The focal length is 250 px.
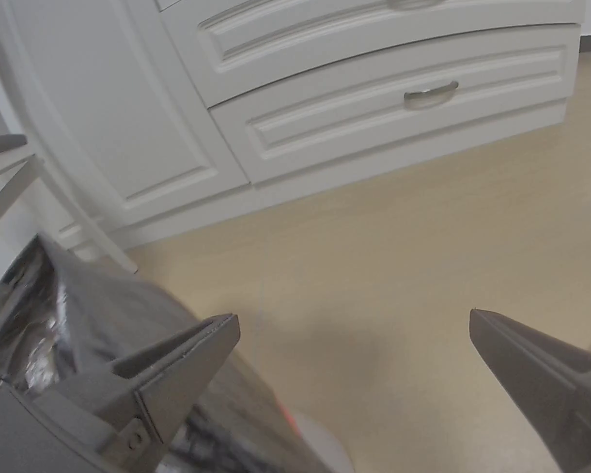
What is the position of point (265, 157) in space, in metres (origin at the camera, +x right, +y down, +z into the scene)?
(-0.063, -0.154, 0.486)

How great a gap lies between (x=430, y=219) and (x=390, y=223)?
0.07 metres

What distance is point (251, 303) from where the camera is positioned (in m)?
0.44

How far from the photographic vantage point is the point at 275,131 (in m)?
0.44

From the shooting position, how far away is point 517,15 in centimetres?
21.7

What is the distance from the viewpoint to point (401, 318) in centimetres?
31.9

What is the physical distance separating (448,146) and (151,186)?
0.68m

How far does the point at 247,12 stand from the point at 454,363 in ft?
1.82

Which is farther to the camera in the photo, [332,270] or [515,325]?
[332,270]

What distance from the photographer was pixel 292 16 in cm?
28.8

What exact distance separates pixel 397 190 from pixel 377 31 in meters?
0.30

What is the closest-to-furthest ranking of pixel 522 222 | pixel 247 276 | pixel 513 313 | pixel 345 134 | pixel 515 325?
1. pixel 515 325
2. pixel 513 313
3. pixel 522 222
4. pixel 345 134
5. pixel 247 276

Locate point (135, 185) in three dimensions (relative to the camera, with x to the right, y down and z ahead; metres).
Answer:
(-0.379, -0.104, 0.547)

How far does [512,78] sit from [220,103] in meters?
0.57

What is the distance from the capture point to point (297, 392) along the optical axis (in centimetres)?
31.9

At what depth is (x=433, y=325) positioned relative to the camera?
29.3 cm

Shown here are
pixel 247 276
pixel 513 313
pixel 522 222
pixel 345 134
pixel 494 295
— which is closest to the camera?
pixel 513 313

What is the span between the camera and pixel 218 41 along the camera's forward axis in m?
0.32

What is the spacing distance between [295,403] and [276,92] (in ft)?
1.53

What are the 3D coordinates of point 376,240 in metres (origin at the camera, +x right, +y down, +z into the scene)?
(0.137, 0.009, 0.418)

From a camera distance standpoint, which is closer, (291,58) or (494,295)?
(494,295)

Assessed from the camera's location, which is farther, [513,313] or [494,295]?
[494,295]

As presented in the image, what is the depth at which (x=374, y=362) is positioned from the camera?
0.30m
